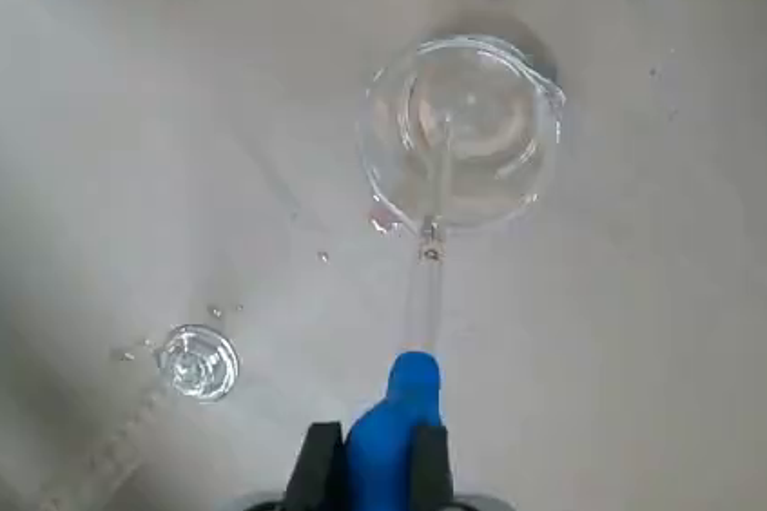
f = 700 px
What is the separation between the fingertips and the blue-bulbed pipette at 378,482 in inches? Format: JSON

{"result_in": 0.7}

